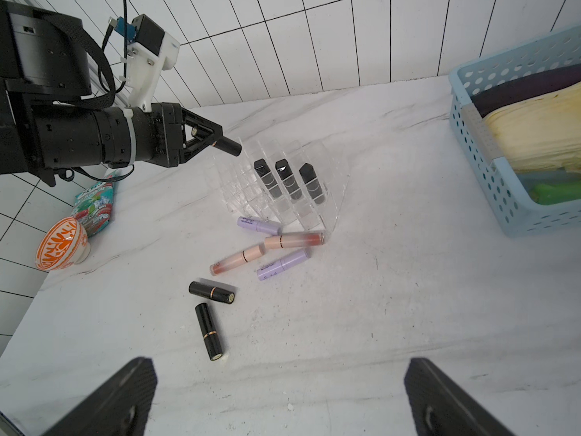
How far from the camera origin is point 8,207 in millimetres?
564

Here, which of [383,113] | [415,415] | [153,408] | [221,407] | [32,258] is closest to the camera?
[415,415]

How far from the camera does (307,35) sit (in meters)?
0.50

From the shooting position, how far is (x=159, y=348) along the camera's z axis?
0.41m

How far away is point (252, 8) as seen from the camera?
0.47 metres

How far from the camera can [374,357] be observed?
31.3 cm

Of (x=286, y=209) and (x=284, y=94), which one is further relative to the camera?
(x=284, y=94)

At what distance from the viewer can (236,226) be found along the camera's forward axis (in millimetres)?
468

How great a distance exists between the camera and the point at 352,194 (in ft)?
1.38

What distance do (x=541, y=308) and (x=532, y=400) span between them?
85mm

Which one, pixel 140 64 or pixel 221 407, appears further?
pixel 221 407

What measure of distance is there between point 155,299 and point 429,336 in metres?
0.43

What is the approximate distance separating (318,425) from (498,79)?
0.48m

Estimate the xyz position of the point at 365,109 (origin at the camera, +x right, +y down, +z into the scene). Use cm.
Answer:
(13.5, -18.5, 49.0)

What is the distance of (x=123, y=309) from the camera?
1.538 feet

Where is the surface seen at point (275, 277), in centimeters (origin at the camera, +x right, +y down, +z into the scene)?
(-2.4, 8.6, 40.0)

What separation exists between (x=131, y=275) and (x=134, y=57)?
393mm

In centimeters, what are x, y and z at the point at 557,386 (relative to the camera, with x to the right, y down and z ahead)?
(25.1, 14.8, 25.6)

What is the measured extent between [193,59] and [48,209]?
0.50 m

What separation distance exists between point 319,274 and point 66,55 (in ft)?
1.12

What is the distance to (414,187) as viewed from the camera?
390 millimetres

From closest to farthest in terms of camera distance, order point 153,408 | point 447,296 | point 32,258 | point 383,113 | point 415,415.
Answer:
point 415,415 → point 447,296 → point 153,408 → point 383,113 → point 32,258

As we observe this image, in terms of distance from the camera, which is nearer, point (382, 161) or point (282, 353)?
point (282, 353)
